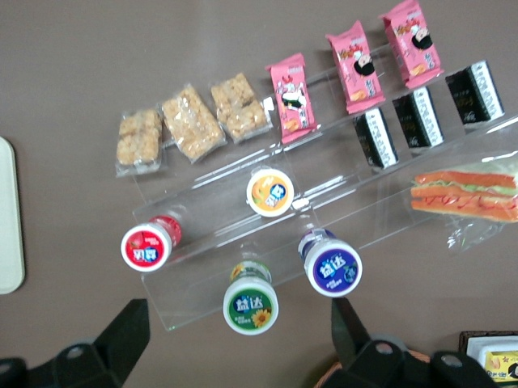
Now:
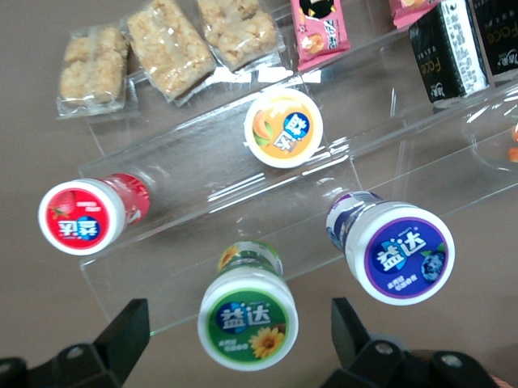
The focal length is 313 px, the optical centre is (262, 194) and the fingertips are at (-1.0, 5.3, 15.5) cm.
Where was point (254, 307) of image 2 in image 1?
[254, 298]
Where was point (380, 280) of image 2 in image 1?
[322, 283]
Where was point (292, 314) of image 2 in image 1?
[275, 301]
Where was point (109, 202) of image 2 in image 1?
[163, 237]
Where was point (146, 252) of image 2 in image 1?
[184, 268]
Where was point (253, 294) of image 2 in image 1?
[253, 291]
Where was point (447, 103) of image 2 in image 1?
[377, 170]
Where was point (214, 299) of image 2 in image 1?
[232, 294]
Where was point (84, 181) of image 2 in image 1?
[147, 225]
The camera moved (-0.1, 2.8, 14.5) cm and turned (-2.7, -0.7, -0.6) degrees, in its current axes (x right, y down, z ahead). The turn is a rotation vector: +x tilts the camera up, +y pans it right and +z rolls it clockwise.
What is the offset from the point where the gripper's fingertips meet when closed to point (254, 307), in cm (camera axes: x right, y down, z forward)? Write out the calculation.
Same point in image 1: (254, 298)
Lens distortion: small
With the camera's turn undone = (254, 298) rotated by (2.7, 0.7, 0.6) degrees = (257, 282)
Shift in y = 282 - 307 = -25 px
Pixels from centre = 282 - 194 = 88 px
Depth = (focal length × move down - pixels from centre × move ahead) / shift = (313 × 2.8 - 88 × 14.5) / (-25) = (876.4 - 1276) / (-25) = -399.6 / (-25) = 16.0 cm
Right of the camera = (x - centre x) × depth / focal length = (254 - 262) × 16.0 / 313 = -0.4 cm
Down from the camera = (y - centre y) × depth / focal length = (307 - 194) × 16.0 / 313 = 5.8 cm
From the fingertips = (right, down, depth) - fingertips = (-0.4, 5.8, 16.0) - (-1.0, 5.3, 15.5) = (0.6, 0.5, 0.5) cm
Between the fingers? maybe
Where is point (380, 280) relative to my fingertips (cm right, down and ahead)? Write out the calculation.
Same point in image 1: (322, 283)
Lens distortion: small
With the camera's turn undone = (322, 283) rotated by (2.7, 0.7, 0.6) degrees = (324, 268)
Shift in x = 324 - 380 = -56 px
Pixels from centre = 324 - 262 = 62 px
Depth = (focal length × move right - pixels from centre × move ahead) / shift = (313 × (-0.1) - 62 × 14.5) / (-56) = (-31.3 - 899) / (-56) = -930.3 / (-56) = 16.6 cm
Right of the camera = (x - centre x) × depth / focal length = (380 - 262) × 16.6 / 313 = 6.3 cm
Down from the camera = (y - centre y) × depth / focal length = (280 - 194) × 16.6 / 313 = 4.6 cm
From the fingertips = (right, down, depth) - fingertips = (6.3, 4.6, 16.6) - (-1.0, 5.3, 15.5) = (7.3, -0.7, 1.1) cm
Between the fingers? no
